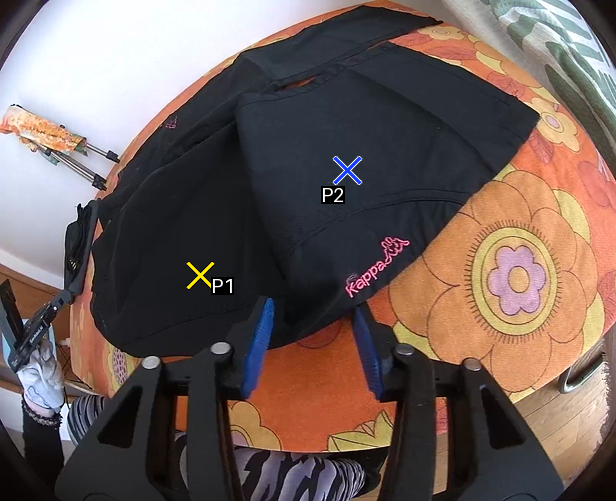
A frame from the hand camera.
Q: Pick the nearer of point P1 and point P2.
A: In this photo, of point P1 and point P2, the one closer to the camera is point P2.
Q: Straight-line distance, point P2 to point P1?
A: The Euclidean distance from point P2 to point P1 measures 0.135 m.
